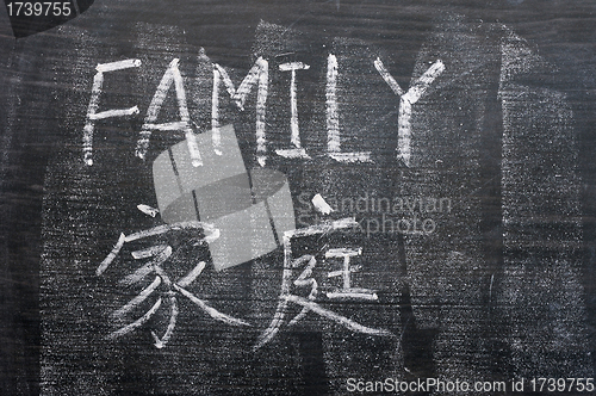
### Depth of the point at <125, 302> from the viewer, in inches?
23.8 inches.

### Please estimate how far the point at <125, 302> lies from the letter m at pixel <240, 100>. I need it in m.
0.187 metres.

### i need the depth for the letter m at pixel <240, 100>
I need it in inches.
23.9 inches.

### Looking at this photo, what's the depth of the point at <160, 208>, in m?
0.605 metres.

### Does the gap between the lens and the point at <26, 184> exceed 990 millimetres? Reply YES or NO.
NO.

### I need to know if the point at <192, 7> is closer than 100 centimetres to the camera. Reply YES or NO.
YES.

